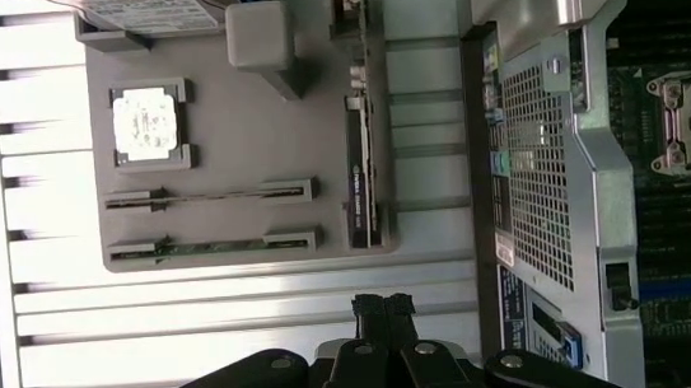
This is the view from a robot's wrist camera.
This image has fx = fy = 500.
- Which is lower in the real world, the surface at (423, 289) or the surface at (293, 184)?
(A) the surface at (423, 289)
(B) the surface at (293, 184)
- (A)
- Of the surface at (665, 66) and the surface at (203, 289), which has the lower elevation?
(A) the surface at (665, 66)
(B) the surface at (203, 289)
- (B)
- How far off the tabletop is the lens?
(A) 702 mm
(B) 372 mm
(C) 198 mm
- (B)
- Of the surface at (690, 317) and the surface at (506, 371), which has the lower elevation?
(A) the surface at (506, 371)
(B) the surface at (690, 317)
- (B)
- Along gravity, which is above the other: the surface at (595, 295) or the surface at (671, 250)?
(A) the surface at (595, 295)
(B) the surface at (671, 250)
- (A)
